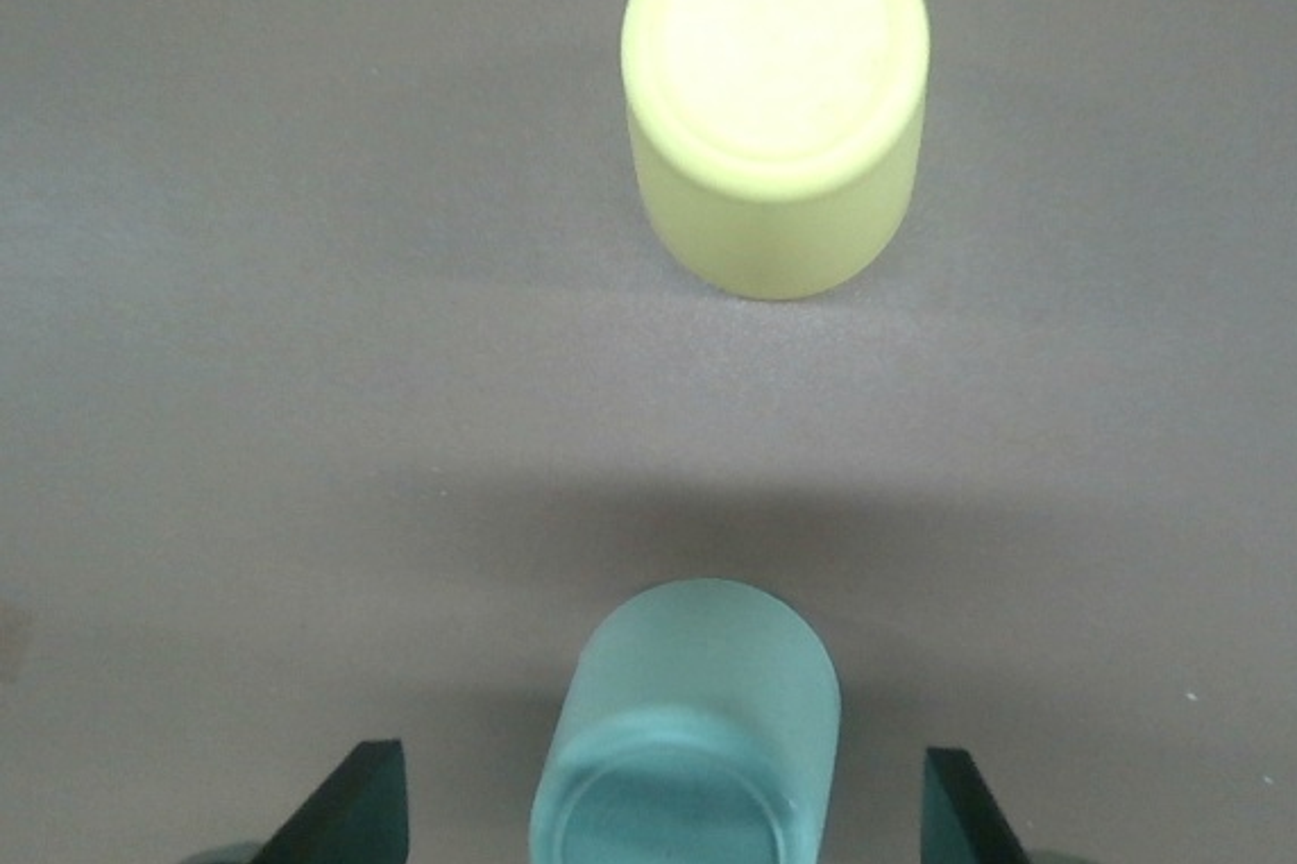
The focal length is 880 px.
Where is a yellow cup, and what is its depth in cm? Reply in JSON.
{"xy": [774, 44], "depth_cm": 15.7}
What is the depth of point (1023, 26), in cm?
23.5
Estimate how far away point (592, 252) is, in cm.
24.4
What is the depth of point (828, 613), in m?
0.246
